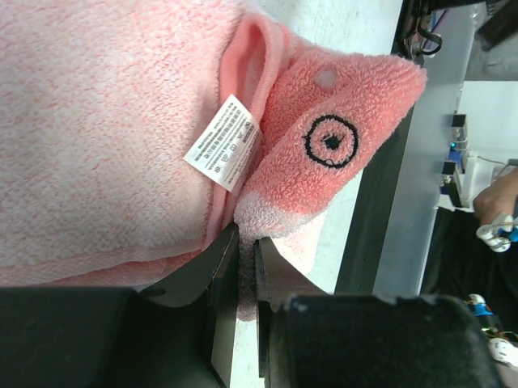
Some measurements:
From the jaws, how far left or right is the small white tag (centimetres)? left by 0.8 centimetres
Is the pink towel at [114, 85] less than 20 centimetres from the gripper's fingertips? yes
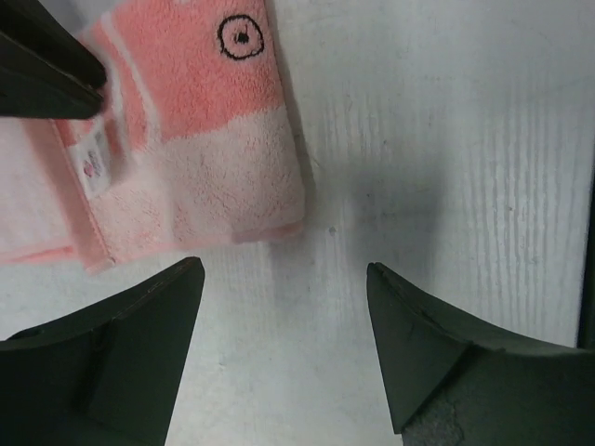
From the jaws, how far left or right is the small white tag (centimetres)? left by 11.4 centimetres
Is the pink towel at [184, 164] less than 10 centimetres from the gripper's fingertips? yes
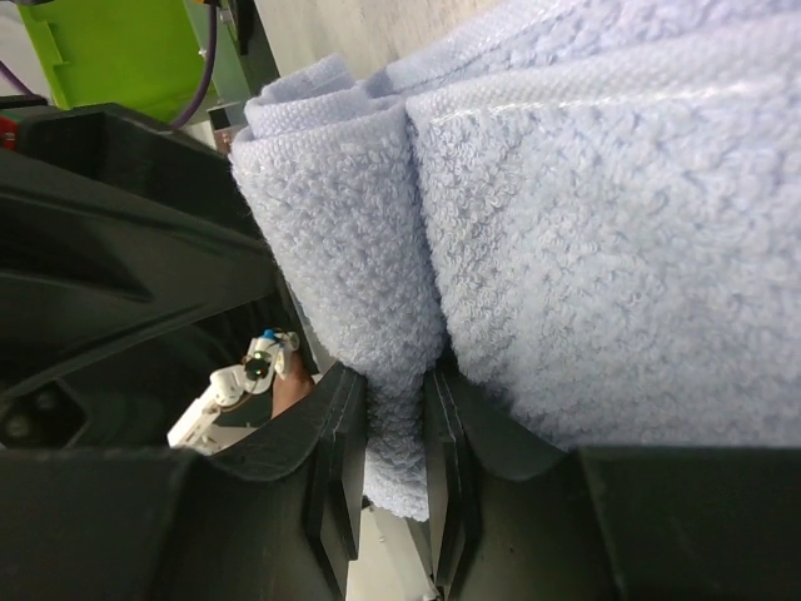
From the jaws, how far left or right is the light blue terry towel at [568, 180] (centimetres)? right by 3.0 centimetres
